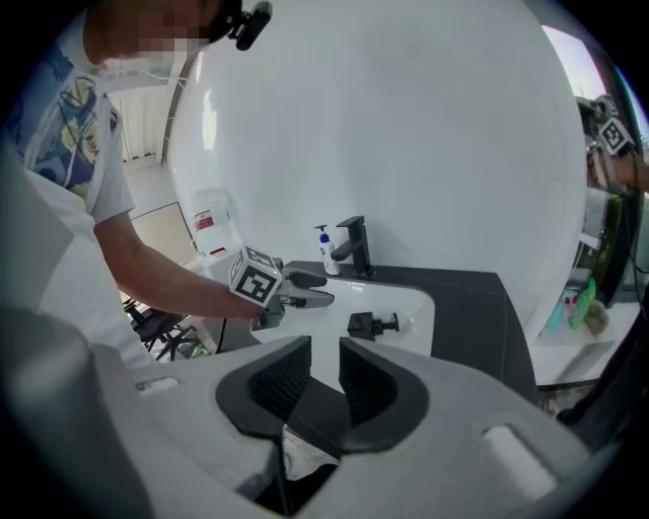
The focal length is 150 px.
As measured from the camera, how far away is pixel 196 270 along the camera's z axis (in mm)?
1194

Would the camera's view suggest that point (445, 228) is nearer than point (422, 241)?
Yes

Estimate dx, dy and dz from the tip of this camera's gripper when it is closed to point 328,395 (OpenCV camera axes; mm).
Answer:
(12, 150, 78)

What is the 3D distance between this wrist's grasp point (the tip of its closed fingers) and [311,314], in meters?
0.409

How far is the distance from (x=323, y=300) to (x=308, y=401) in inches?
7.29

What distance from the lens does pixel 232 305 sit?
245 millimetres

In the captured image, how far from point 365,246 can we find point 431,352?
12.46 inches

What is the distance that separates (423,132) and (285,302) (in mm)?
502

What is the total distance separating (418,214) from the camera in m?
0.371

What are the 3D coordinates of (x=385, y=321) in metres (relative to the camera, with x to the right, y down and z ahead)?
(0.172, 0.174, 0.397)

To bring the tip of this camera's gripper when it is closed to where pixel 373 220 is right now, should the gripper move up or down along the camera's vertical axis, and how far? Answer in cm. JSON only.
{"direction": "up", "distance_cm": 17.4}

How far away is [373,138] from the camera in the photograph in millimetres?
341

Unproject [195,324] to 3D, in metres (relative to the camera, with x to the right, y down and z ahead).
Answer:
(-1.705, 0.857, 1.573)

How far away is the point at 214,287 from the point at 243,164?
2.330ft

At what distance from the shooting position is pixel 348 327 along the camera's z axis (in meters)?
0.394

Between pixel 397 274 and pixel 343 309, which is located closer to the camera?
pixel 397 274

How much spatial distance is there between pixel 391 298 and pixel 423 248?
0.172 metres

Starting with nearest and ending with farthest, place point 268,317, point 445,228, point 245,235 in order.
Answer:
1. point 268,317
2. point 445,228
3. point 245,235

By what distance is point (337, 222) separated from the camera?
52.3cm

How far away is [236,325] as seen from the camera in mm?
376

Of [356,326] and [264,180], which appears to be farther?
[264,180]

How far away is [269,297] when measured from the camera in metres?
0.246

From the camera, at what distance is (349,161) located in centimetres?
40.6

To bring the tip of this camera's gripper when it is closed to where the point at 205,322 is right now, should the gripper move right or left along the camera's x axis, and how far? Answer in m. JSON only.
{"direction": "left", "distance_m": 0.379}

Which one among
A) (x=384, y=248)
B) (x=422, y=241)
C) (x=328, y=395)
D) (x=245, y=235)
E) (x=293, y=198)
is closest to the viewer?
(x=328, y=395)

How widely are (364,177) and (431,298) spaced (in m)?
0.366

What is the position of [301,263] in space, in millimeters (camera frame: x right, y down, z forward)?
(-105, 14, 694)
